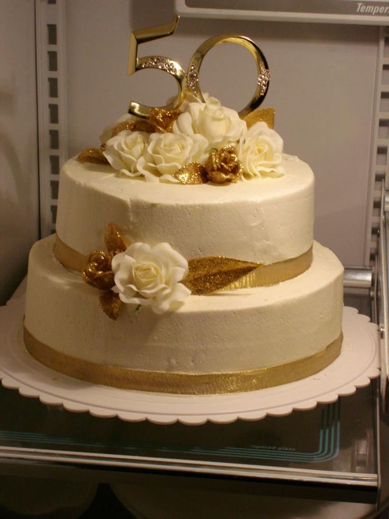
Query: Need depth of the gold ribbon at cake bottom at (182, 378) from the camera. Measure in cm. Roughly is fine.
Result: 107 cm
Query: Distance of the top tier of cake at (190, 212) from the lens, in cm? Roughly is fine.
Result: 106 cm
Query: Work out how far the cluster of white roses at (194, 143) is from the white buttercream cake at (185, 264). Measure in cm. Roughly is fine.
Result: 13 cm
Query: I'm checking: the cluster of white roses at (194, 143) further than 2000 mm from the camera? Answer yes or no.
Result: No
